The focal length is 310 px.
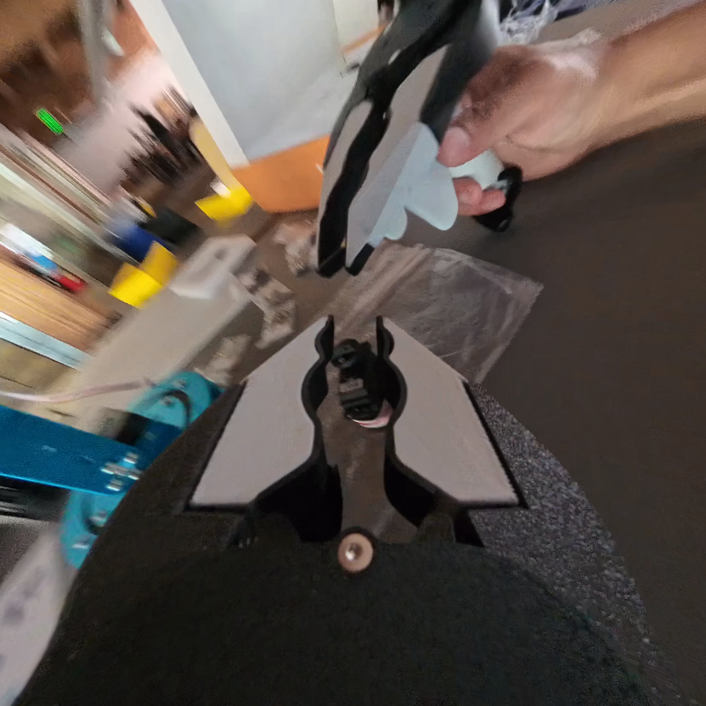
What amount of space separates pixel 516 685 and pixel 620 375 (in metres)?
0.170

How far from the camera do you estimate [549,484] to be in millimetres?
66

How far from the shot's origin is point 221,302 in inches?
17.26

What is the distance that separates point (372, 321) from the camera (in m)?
0.271

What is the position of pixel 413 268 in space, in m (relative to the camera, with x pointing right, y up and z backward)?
(0.055, 0.077, -0.281)

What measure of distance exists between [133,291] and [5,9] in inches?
236.84

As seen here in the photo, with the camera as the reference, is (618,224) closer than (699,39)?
No

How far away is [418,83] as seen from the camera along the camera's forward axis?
0.134 meters

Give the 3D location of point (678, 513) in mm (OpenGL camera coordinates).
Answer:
(131, -64, -124)

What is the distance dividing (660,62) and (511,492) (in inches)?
9.03

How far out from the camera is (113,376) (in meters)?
0.481

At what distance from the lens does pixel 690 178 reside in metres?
0.193

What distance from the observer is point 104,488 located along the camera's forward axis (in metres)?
0.167

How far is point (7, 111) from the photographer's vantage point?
15.729ft

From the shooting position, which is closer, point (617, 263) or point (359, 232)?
point (359, 232)

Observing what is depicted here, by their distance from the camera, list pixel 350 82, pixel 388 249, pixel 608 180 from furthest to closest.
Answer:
1. pixel 350 82
2. pixel 388 249
3. pixel 608 180

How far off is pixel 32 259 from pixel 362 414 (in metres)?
2.711
